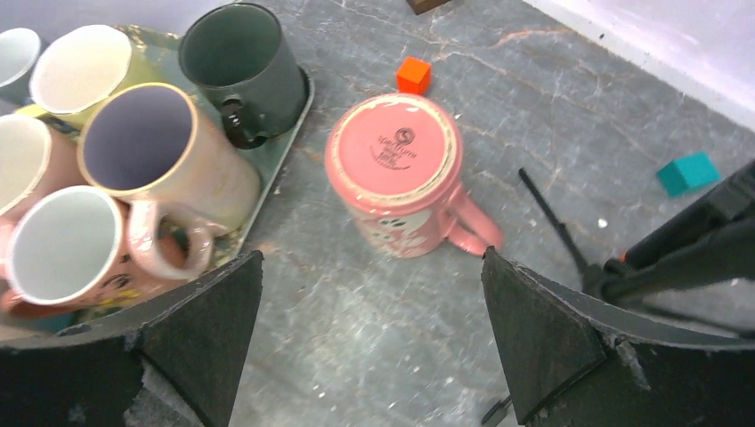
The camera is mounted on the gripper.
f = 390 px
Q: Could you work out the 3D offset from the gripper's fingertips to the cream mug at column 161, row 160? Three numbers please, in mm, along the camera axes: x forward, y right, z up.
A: (156, -170, 60)
